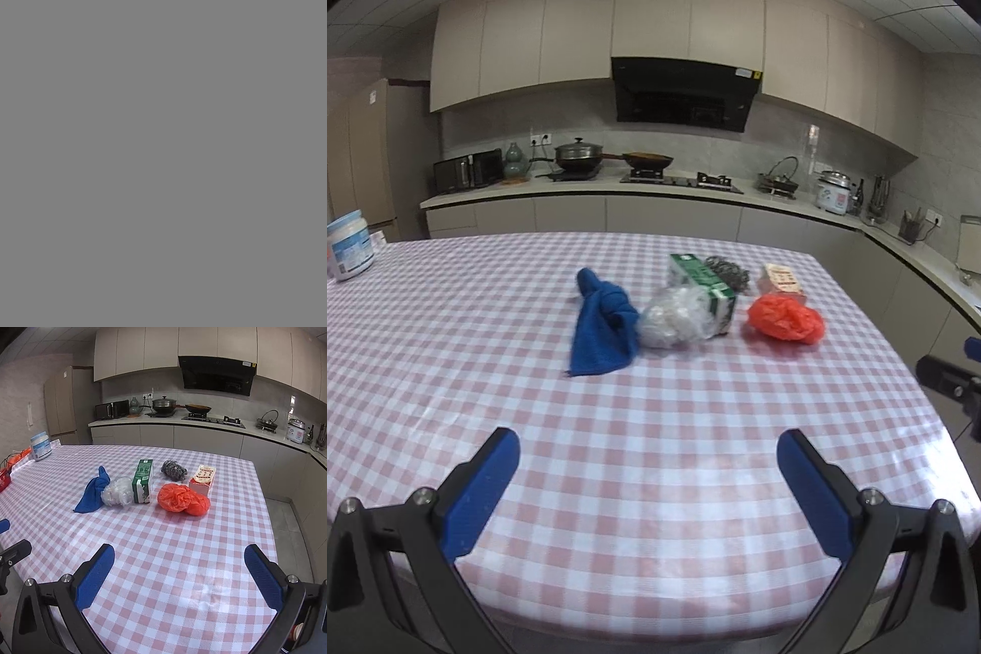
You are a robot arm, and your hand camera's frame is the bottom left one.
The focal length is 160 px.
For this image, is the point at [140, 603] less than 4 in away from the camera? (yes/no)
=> no
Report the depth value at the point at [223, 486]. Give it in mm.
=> 402 mm
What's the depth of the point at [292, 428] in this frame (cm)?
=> 118.0 cm
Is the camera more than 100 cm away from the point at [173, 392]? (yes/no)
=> yes
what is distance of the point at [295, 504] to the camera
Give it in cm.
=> 139.4 cm
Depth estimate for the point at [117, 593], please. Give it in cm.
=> 18.4 cm
